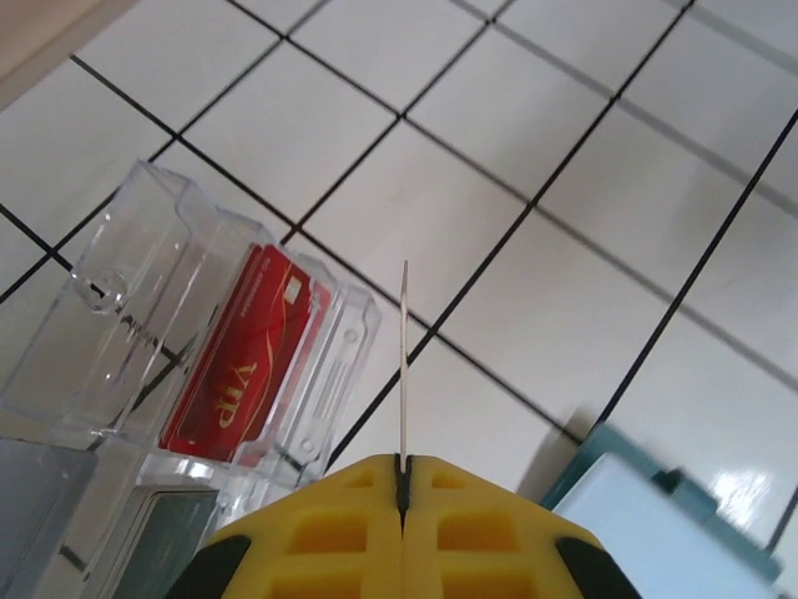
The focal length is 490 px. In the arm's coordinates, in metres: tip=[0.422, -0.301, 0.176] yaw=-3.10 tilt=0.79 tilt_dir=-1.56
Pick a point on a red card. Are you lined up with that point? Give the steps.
Red card: at (222, 411)
Where the gripper would land if lowered vertically: (393, 473)
Offset right in the image ≈ -0.071 m
Offset up in the image ≈ 0.025 m
Image right, in the arm's axes = (cos(yaw), sin(yaw)) = (cos(-3.10), sin(-3.10)) = (-0.999, -0.042)
Image up, in the arm's axes = (-sin(yaw), cos(yaw)) = (0.042, -0.999)
Move = offset right * image right + offset up * image up = -0.071 * (-0.999, -0.042) + 0.025 * (0.042, -0.999) = (0.072, -0.022) m
New position = tip + move = (0.422, -0.301) + (0.072, -0.022) = (0.494, -0.323) m
Length of the move = sqrt(0.072^2 + (-0.022)^2) = 0.075 m
Lined up (within 0.02 m)? 0.075 >= 0.02, so no
